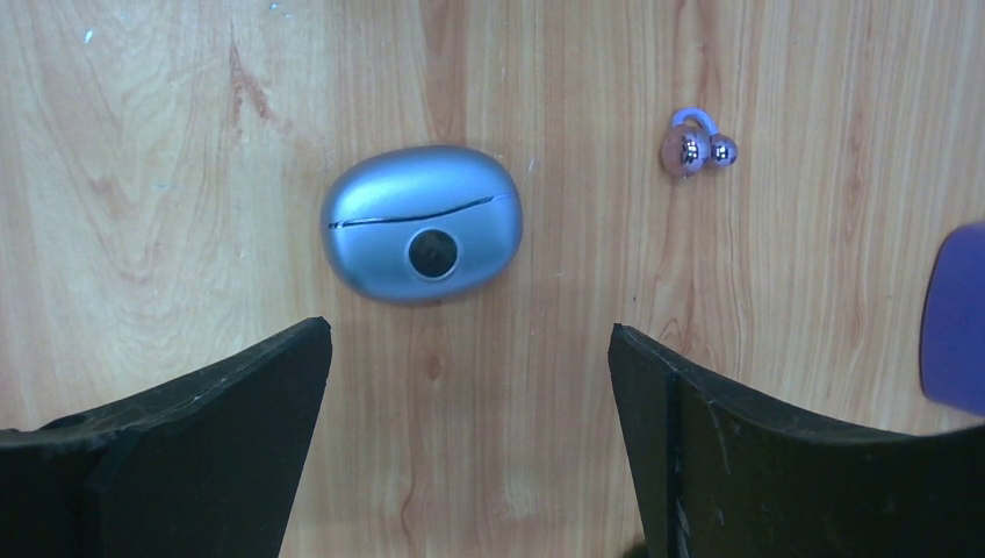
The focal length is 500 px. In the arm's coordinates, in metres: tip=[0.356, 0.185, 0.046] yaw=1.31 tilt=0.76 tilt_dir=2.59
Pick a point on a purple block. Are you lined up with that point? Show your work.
Purple block: at (953, 336)
Going straight down, the gripper lands at: (447, 311)
Error right in the picture ≈ 0.227 m
Error up in the picture ≈ -0.021 m
Picture right, in the arm's axes = (cos(yaw), sin(yaw)) = (cos(1.31), sin(1.31)) = (0.258, 0.966)
Picture up, in the arm's axes = (-sin(yaw), cos(yaw)) = (-0.966, 0.258)
Move = error right · picture right + error up · picture up = 0.227 · (0.258, 0.966) + (-0.021) · (-0.966, 0.258) = (0.079, 0.214) m
New position = tip + move = (0.356, 0.185) + (0.079, 0.214) = (0.435, 0.399) m
Length of the move = √(0.079² + 0.214²) = 0.228 m
Lined up (within 0.02 m)? 0.228 ≥ 0.02, so no
